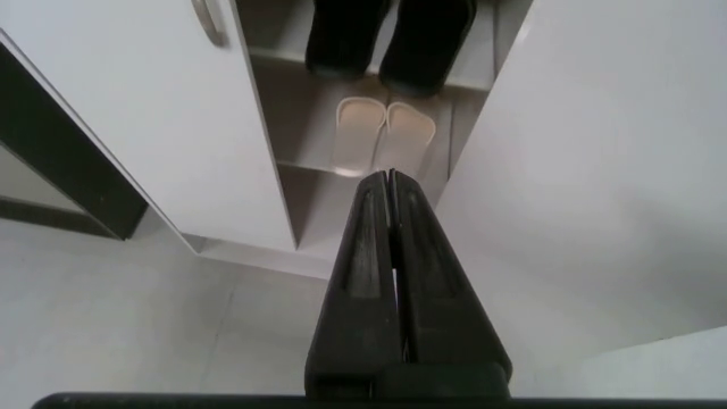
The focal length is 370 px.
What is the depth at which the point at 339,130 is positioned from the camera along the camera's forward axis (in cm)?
64.9

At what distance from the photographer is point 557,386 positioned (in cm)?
84.3

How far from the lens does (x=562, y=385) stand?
2.751ft

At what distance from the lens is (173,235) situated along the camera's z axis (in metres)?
0.946

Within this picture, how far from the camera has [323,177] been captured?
2.861ft

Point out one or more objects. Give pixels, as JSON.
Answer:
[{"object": "white slippers", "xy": [386, 127]}]

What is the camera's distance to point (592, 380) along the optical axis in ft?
2.763

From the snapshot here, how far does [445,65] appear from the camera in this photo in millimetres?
415

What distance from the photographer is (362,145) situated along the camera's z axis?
62.9 cm
